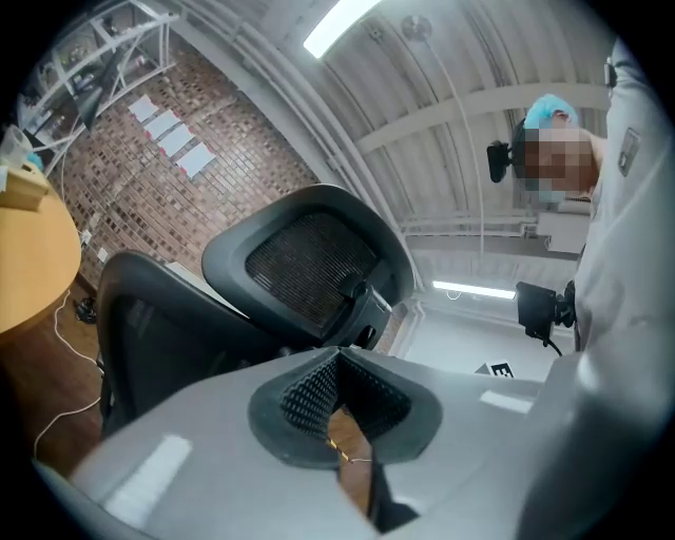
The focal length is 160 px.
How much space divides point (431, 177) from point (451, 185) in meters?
0.237

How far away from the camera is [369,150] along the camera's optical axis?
1.390m

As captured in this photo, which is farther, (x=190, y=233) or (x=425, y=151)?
(x=425, y=151)

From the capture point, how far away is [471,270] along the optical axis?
84.65 inches

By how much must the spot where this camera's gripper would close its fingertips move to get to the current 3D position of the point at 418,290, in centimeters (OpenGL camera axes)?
(154.7, -36.5, -273.7)

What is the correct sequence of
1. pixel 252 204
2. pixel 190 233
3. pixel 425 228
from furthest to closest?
pixel 425 228
pixel 252 204
pixel 190 233

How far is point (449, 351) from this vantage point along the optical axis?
239.1cm

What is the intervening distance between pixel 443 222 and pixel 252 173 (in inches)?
83.94

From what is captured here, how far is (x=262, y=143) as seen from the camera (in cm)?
122.2

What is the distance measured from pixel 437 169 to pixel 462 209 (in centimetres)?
58.3

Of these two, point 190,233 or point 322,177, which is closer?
point 190,233

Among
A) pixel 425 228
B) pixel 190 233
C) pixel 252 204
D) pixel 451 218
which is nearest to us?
pixel 190 233

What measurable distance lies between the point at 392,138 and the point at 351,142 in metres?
0.389

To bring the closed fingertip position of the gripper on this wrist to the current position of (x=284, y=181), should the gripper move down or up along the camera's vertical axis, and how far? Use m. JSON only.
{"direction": "up", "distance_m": 0.926}

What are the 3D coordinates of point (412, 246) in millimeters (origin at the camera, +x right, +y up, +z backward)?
(1150, 344, -2270)

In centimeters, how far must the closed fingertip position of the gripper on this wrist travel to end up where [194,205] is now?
153.6

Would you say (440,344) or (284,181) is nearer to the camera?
(284,181)

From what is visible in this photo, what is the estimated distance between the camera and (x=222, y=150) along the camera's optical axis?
1009 mm

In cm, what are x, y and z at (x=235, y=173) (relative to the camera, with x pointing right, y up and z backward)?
(-88.9, 83.8, -113.2)

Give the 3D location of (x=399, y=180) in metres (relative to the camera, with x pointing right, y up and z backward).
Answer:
(0.758, 1.079, -1.729)

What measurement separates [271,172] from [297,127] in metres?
0.677

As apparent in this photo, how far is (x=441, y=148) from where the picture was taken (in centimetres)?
116.0

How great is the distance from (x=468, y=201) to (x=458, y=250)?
63.4 cm

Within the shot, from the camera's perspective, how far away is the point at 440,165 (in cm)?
130.3

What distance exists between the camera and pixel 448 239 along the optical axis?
6.376 feet

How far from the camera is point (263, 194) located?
1.322 meters

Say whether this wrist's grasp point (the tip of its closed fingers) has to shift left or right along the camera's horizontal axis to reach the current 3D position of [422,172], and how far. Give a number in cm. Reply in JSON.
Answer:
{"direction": "right", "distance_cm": 94.1}
